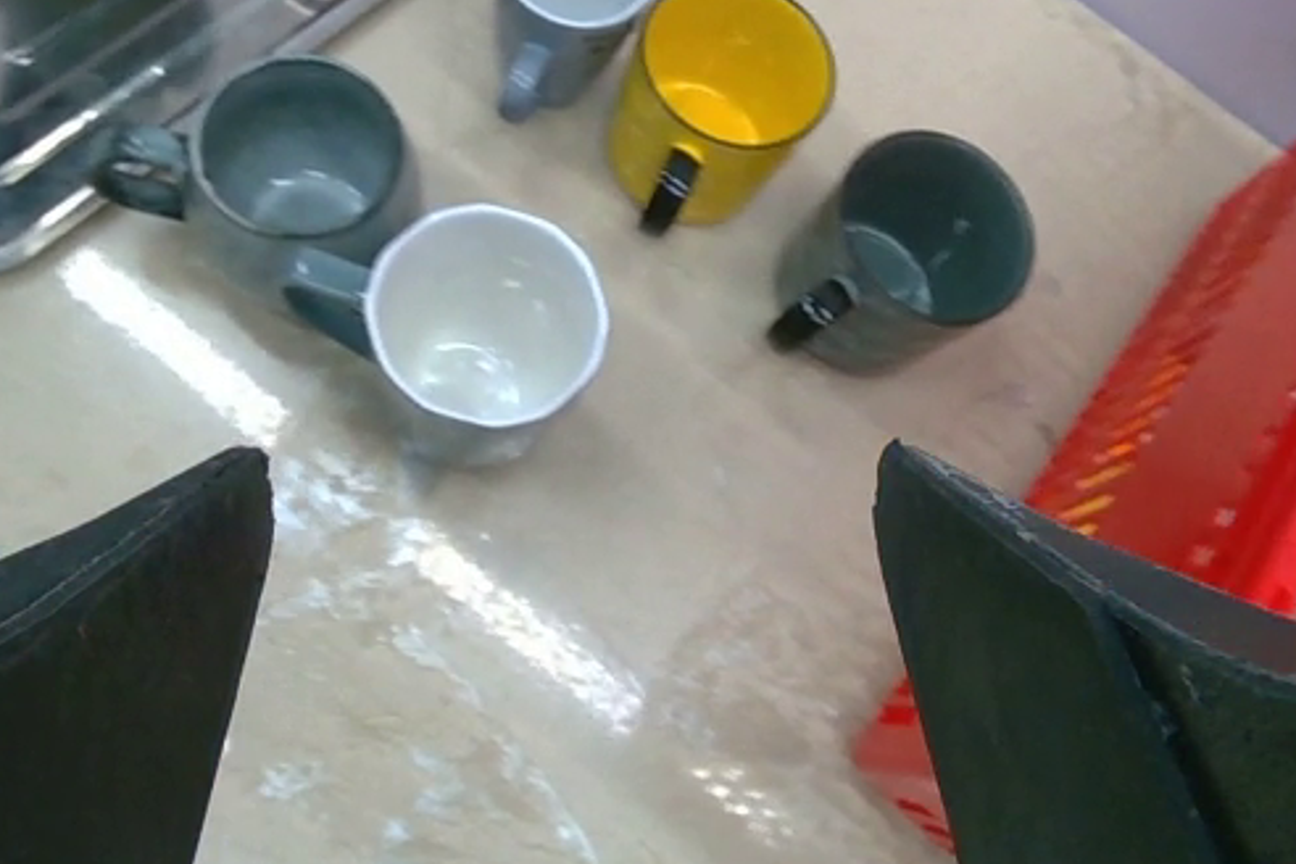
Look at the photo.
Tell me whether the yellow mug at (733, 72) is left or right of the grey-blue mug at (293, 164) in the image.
Right
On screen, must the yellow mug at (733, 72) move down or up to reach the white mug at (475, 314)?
Down
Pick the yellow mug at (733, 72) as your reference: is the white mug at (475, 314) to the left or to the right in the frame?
Left
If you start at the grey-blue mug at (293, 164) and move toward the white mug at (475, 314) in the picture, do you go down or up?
Down
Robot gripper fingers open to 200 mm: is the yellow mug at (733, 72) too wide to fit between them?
No
